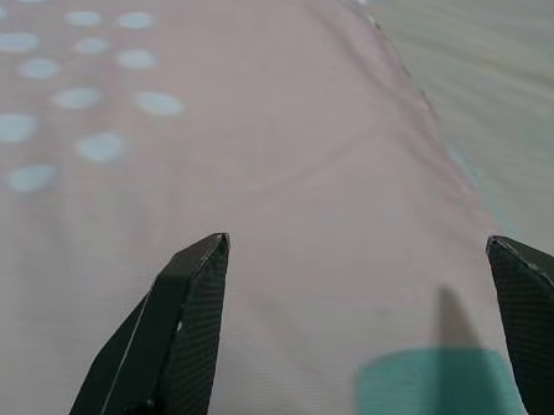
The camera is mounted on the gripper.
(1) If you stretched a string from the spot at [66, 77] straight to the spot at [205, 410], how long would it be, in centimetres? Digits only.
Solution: 13.4
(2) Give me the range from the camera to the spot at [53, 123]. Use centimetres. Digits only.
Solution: 16.5
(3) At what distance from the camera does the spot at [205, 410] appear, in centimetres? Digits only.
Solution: 9.1
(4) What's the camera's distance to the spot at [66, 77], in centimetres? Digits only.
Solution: 18.0
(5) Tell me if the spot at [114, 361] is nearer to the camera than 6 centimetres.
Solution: no
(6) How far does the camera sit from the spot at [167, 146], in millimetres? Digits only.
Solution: 162
